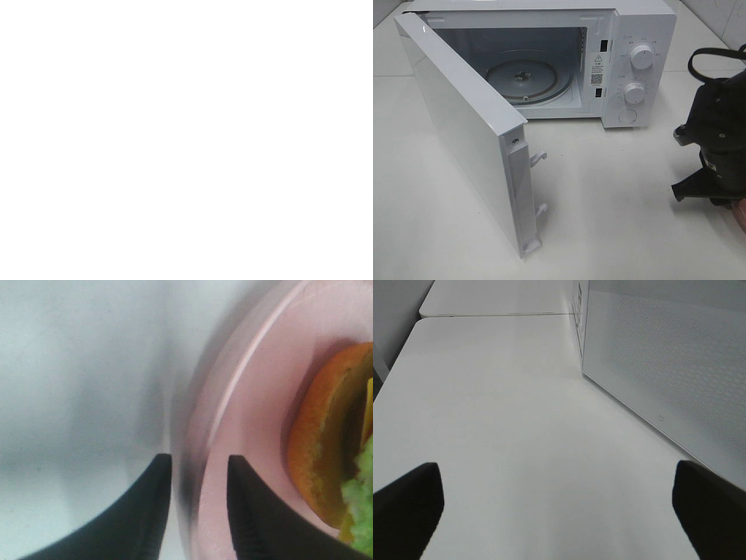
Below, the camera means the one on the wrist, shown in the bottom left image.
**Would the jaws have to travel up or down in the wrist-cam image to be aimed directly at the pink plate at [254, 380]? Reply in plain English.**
Go up.

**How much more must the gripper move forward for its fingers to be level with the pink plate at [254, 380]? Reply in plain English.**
Estimated 35 millimetres.

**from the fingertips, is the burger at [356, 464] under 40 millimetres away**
No

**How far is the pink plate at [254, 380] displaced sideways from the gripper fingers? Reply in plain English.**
Something like 24 millimetres right.

